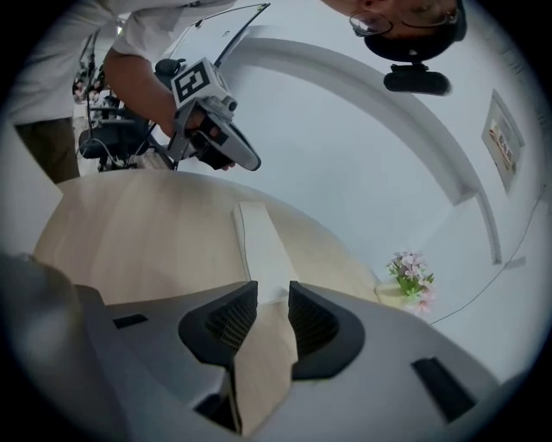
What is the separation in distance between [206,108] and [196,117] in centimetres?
2.2

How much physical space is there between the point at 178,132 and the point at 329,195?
684 mm

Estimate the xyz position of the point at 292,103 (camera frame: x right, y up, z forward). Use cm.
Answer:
(9.3, 66.9, 61.4)

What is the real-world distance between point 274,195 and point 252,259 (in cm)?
68.3

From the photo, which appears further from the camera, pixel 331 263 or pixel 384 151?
pixel 384 151

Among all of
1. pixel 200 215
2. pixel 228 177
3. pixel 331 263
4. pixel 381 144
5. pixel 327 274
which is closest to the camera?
pixel 200 215

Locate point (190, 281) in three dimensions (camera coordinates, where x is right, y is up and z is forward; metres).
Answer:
(-0.071, -0.052, 0.088)

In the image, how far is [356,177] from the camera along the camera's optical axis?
0.598 m

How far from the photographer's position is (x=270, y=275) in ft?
0.448

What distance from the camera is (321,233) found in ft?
1.359

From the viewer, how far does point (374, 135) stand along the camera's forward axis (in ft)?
1.664

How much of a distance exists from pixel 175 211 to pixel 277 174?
0.691m

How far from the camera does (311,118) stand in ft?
1.983

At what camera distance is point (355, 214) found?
642 mm

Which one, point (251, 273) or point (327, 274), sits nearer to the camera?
point (251, 273)

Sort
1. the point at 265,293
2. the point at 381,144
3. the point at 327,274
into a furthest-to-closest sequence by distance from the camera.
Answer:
the point at 381,144
the point at 327,274
the point at 265,293

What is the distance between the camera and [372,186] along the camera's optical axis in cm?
57.7

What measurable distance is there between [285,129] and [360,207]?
615 millimetres

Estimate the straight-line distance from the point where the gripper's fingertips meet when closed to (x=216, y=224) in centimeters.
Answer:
10.0

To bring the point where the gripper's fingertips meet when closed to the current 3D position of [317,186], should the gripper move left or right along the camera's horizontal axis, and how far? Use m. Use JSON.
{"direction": "right", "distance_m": 0.232}

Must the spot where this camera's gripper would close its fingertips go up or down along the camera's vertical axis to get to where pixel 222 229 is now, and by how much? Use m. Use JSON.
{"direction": "up", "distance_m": 0.038}

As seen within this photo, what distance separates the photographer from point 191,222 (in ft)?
0.445

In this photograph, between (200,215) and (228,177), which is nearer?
(200,215)

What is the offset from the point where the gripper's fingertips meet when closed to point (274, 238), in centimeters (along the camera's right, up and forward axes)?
(0.4, 2.3, 7.6)

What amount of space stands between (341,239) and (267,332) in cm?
71.9

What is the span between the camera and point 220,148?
169 mm

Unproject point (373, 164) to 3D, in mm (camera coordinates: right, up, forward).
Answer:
(495, 272, 547)
